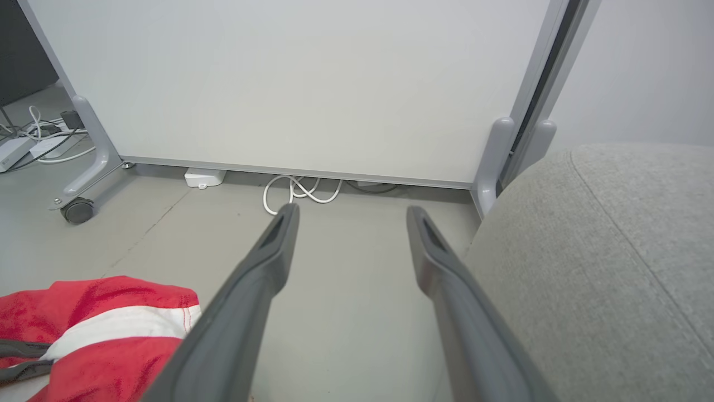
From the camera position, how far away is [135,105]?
24.22 inches

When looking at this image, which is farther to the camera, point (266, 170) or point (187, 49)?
point (266, 170)

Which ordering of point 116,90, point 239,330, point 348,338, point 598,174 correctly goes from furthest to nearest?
point 116,90
point 348,338
point 598,174
point 239,330

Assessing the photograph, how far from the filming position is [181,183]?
2.474ft

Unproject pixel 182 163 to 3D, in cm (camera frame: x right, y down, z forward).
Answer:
(-45.4, -9.4, 71.1)

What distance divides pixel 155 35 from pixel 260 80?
21.5 cm

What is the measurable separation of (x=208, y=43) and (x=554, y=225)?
616 mm

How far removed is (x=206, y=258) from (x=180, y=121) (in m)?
0.33

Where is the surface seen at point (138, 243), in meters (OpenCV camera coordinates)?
(-0.477, 0.096, 0.589)

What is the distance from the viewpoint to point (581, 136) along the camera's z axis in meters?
0.53

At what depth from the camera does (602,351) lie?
0.479 ft

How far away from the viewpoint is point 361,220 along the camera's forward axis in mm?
653

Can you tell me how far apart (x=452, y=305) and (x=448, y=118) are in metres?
0.54

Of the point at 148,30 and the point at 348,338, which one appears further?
the point at 148,30

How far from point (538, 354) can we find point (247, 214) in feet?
2.04

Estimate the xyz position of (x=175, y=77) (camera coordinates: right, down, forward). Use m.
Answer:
(-0.376, -0.256, 0.560)

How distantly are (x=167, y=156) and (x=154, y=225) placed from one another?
188mm

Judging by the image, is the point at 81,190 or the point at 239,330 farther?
the point at 81,190

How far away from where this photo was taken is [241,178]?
777mm

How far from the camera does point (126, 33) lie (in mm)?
511

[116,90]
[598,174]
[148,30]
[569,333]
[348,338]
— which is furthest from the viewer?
[116,90]

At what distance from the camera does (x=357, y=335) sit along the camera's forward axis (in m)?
0.45

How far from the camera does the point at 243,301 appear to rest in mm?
67
